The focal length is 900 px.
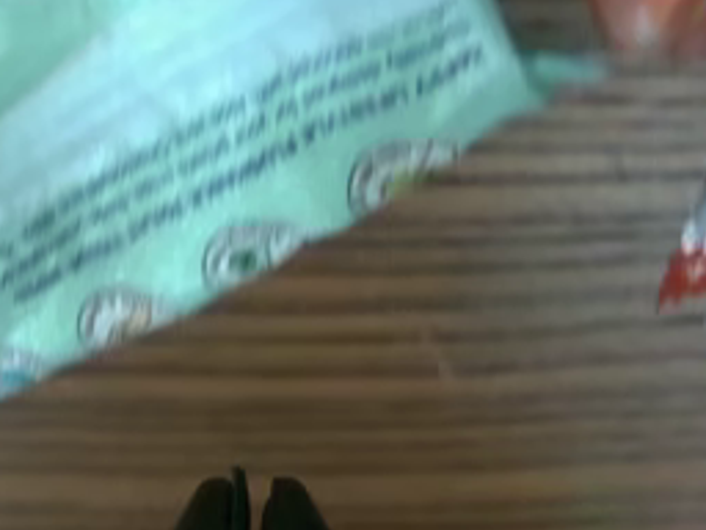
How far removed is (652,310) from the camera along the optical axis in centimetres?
16.7

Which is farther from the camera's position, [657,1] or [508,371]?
[508,371]

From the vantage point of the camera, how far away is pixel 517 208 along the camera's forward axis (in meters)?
0.15

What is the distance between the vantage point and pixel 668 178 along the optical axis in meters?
0.15

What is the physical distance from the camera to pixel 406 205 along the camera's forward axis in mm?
143

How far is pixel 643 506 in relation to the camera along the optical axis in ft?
0.70

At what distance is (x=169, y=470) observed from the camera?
18.3 centimetres

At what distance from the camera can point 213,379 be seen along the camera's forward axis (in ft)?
0.54

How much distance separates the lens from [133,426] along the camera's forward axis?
0.565 ft

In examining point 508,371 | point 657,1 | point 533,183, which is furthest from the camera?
point 508,371

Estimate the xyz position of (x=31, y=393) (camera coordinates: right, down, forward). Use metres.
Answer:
(-0.059, 0.024, 0.162)

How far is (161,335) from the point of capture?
0.511ft

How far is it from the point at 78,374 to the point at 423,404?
6.6 cm

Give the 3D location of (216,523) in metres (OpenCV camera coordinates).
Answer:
(-0.012, 0.023, 0.081)

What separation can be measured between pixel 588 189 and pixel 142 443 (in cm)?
9.6

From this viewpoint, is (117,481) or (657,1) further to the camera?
(117,481)

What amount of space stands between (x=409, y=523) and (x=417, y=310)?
0.07 m

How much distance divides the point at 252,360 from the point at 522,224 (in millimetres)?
53

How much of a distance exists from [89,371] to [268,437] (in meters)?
0.04

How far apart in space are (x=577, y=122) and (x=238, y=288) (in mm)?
60

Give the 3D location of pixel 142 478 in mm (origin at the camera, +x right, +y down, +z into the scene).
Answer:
(-44, 44, 184)

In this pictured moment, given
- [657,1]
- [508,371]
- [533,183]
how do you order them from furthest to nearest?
[508,371] > [533,183] > [657,1]
